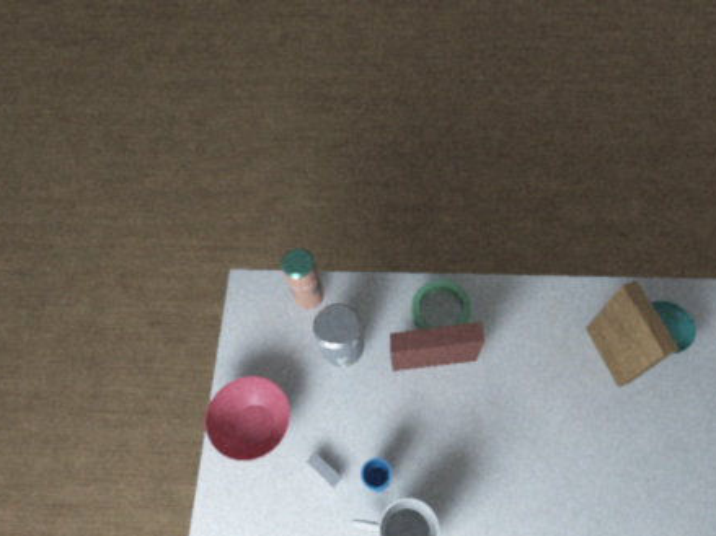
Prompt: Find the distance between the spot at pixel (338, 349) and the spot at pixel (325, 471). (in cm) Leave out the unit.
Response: 19

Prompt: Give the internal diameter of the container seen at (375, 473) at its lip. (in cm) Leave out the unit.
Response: 4

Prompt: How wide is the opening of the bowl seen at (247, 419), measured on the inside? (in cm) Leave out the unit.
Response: 13

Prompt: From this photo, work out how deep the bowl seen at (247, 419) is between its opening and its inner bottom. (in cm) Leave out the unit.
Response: 5

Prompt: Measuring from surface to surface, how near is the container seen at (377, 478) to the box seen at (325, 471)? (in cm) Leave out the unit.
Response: 3

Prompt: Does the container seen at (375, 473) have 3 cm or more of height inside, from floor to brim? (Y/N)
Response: Y

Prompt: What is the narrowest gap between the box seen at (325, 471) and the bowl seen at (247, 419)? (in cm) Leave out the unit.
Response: 5

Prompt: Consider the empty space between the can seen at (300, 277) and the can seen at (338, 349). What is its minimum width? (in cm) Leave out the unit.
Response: 5

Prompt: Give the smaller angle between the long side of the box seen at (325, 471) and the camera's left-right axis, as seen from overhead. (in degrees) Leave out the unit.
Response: 43

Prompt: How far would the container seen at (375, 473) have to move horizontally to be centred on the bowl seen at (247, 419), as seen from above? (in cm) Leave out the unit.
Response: 22

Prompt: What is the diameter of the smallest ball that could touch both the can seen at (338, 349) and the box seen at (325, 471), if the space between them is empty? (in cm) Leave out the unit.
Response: 14

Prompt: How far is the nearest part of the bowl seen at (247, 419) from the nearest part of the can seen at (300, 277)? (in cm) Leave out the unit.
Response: 15

